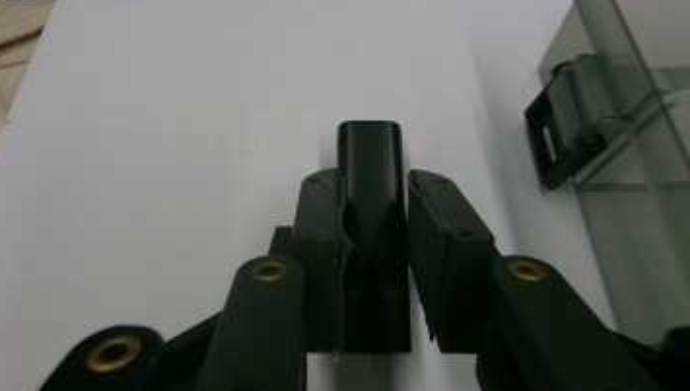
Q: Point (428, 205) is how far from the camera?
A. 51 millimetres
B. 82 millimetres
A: B.
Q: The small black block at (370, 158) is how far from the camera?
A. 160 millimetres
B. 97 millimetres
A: B.
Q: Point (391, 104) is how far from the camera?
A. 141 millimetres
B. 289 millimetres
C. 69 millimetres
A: A.
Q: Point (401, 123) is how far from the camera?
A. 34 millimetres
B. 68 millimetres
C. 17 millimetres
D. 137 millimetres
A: D.
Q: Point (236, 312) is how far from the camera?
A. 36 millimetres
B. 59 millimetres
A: B.
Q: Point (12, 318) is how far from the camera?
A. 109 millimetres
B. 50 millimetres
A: A.
